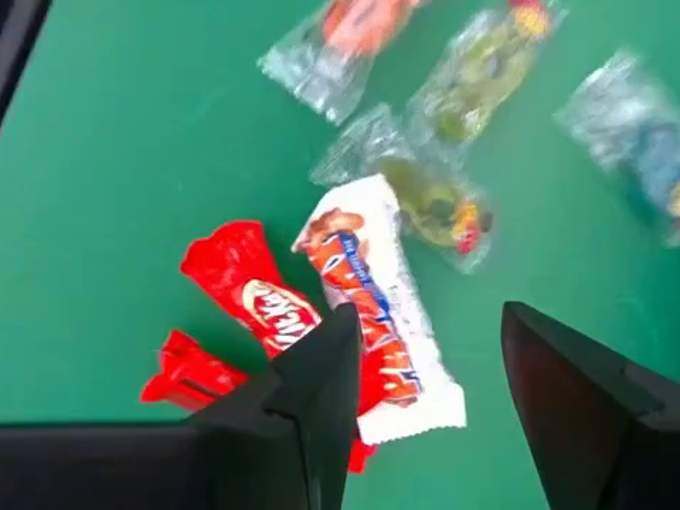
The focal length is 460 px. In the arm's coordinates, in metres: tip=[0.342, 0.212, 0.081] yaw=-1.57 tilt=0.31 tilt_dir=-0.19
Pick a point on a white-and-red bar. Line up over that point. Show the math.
White-and-red bar: at (376, 305)
Spot straight below the gripper: (405, 297)
Error right in the image ~ -0.010 m
Error up in the image ~ -0.002 m
Image right, in the arm's axes = (cos(yaw), sin(yaw)) = (cos(-1.57), sin(-1.57)) = (0.001, -1.000)
Image up, in the arm's axes = (-sin(yaw), cos(yaw)) = (1.000, 0.001)
Move = error right * image right + error up * image up = -0.010 * (0.001, -1.000) + (-0.002) * (1.000, 0.001) = (-0.002, 0.010) m
New position = tip + move = (0.342, 0.212) + (-0.002, 0.010) = (0.340, 0.222) m
Distance to move = sqrt((-0.002)**2 + 0.010**2) = 0.010 m
Lined up to begin with (within 0.02 m)? 0.010 < 0.02, so yes
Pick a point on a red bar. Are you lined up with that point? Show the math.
Red bar: at (247, 291)
Spot straight below the gripper: (405, 297)
Error right in the image ~ -0.056 m
Error up in the image ~ 0.003 m
Image right, in the arm's axes = (cos(yaw), sin(yaw)) = (cos(-1.57), sin(-1.57)) = (0.001, -1.000)
Image up, in the arm's axes = (-sin(yaw), cos(yaw)) = (1.000, 0.001)
Move = error right * image right + error up * image up = -0.056 * (0.001, -1.000) + 0.003 * (1.000, 0.001) = (0.003, 0.056) m
New position = tip + move = (0.342, 0.212) + (0.003, 0.056) = (0.345, 0.268) m
Distance to move = sqrt(0.003**2 + 0.056**2) = 0.056 m
Lined up (within 0.02 m)? 0.056 >= 0.02, so no
